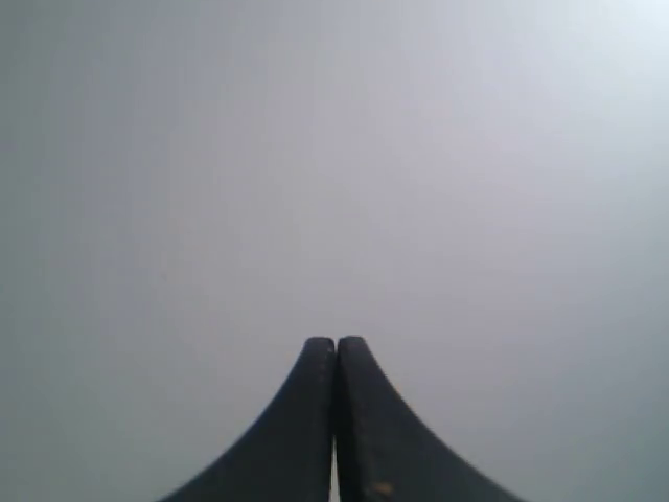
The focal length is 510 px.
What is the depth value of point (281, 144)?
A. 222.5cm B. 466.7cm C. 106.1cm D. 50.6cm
D.
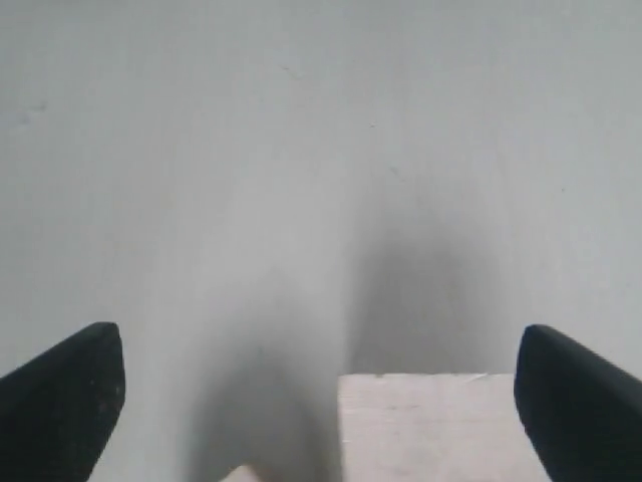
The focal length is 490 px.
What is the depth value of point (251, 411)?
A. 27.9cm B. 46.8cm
A.
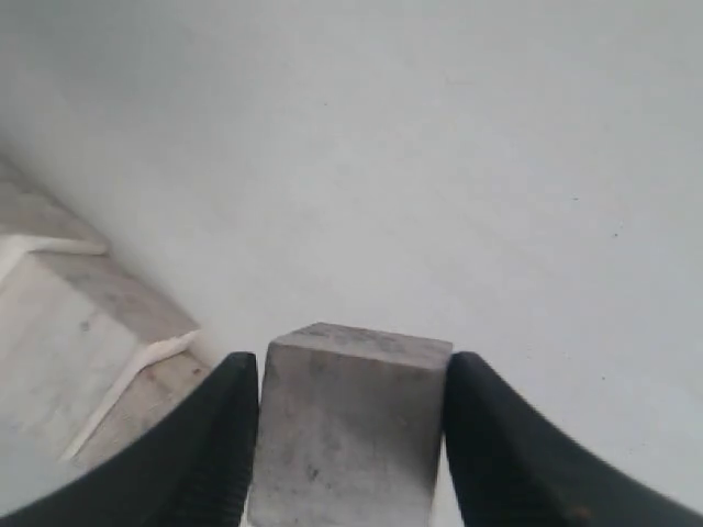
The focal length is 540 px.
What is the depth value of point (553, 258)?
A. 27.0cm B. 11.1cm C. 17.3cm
A.
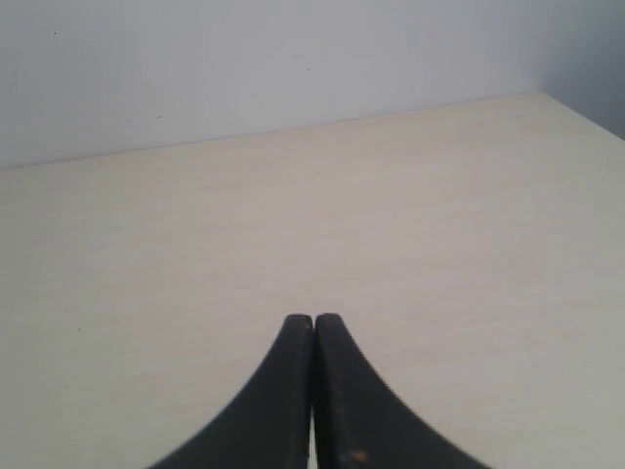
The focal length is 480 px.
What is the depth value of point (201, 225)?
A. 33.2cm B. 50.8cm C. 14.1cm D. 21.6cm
B.
